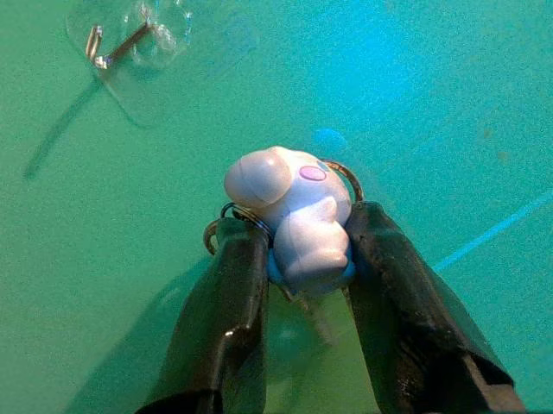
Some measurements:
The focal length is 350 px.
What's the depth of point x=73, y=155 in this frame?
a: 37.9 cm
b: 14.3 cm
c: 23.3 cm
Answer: b
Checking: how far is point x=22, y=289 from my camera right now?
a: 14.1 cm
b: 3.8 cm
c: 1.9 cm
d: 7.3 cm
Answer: a
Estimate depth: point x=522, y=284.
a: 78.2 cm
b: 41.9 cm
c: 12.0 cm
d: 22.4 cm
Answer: c
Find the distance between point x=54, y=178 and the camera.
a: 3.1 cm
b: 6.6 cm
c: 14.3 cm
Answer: c
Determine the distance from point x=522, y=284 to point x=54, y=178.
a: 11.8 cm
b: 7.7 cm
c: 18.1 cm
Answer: c
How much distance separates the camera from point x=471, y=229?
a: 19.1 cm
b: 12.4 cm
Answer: b
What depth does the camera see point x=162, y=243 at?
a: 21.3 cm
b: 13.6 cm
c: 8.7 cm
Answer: b
